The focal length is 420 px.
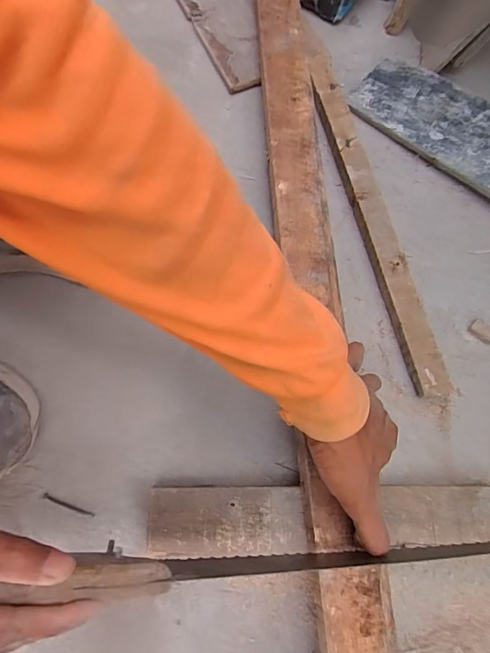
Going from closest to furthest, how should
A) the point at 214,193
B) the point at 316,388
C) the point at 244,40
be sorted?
the point at 214,193, the point at 316,388, the point at 244,40

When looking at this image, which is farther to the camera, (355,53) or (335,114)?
(355,53)

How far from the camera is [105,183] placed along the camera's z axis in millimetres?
156

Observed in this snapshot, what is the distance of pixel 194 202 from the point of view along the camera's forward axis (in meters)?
0.170

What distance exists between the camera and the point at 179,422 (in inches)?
16.21

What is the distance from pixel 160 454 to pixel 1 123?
0.323 meters

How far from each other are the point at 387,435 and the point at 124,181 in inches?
9.99

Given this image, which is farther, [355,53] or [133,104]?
[355,53]

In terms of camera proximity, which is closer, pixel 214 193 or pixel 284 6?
pixel 214 193

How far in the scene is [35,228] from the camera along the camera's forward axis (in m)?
0.179

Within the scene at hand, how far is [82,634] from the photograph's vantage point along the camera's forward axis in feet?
1.158

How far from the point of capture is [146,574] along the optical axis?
0.796 feet

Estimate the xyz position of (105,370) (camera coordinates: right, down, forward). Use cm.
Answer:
(-14.1, 4.4, 42.3)

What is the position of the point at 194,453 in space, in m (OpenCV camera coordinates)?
(-0.048, 0.122, 0.402)

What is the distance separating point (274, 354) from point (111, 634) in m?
0.308

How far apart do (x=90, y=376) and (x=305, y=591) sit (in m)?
0.283

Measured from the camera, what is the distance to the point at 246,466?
39.8cm

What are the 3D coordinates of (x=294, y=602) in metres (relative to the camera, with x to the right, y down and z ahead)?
(0.043, 0.241, 0.363)

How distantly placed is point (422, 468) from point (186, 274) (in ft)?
1.065

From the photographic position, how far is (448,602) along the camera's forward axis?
36.3 centimetres

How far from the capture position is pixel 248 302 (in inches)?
7.93

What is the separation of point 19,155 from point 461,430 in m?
0.422

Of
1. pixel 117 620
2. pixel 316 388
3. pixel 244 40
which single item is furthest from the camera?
pixel 244 40
